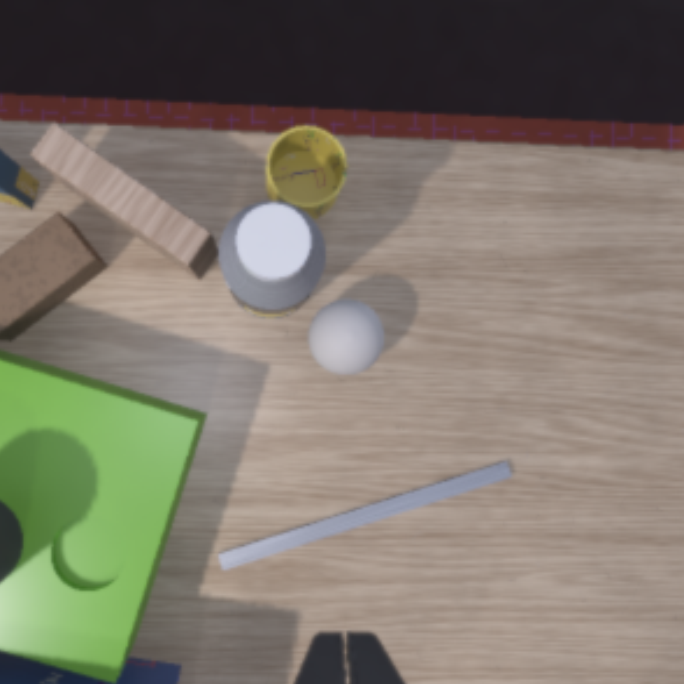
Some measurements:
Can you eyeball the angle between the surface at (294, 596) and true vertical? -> 90°.
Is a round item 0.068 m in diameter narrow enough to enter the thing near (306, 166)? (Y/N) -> N.
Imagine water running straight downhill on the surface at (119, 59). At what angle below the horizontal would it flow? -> 90°.
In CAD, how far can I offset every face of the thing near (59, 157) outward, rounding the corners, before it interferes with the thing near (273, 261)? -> 0.006 m.
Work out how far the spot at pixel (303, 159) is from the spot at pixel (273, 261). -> 0.124 m.
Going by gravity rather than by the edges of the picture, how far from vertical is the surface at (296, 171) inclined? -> 90°.
